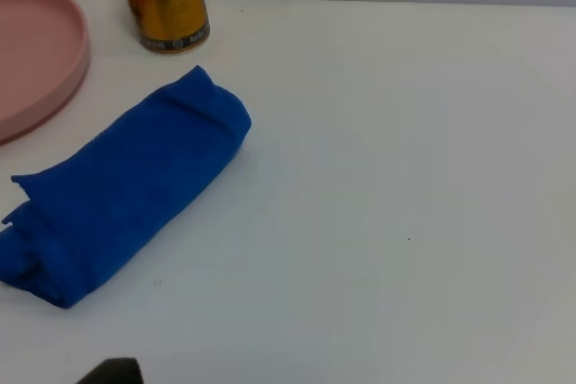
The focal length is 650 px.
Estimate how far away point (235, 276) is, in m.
0.439
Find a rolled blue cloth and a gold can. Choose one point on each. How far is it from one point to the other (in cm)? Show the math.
Rolled blue cloth: pixel (116, 215), depth ≈ 42.7 cm
Gold can: pixel (170, 14), depth ≈ 56.0 cm
Difference in the image plane ≈ 17.8 cm
Depth difference = 56.0 - 42.7 = 13.3 cm
Straight-line distance = √(difference in the image plane² + depth difference²) = √(17.8² + 13.3²) = 22.2 cm
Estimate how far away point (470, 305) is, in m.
0.417
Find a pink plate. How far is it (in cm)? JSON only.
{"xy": [7, 75], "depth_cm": 57.4}
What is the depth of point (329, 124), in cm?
52.7
